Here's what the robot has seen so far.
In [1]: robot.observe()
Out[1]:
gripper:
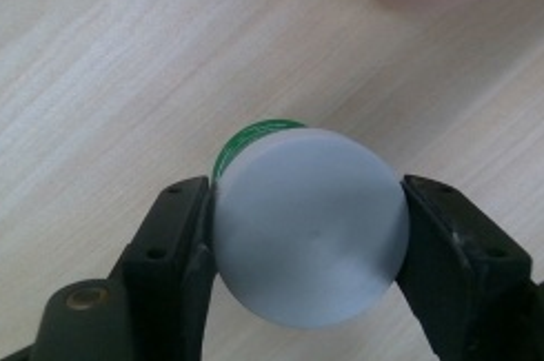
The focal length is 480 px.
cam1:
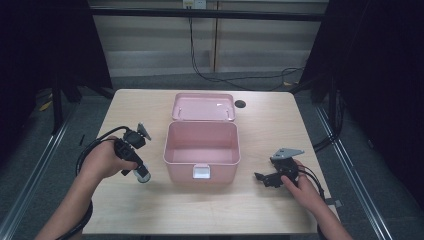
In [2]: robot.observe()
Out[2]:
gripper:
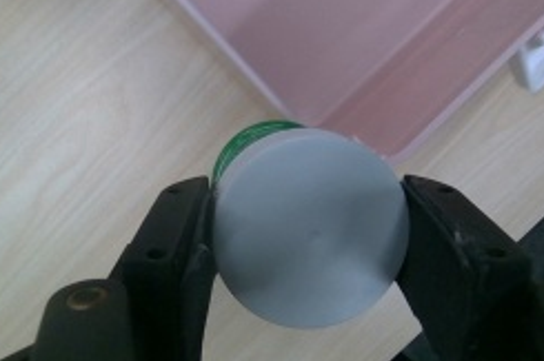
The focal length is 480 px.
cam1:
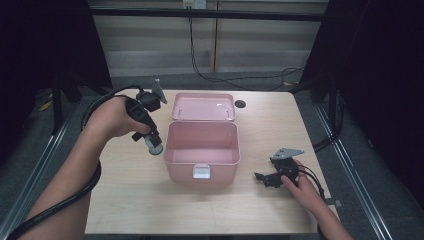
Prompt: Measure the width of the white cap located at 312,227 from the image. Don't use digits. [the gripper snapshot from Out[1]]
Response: four centimetres

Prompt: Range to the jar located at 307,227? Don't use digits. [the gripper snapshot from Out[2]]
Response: nine centimetres

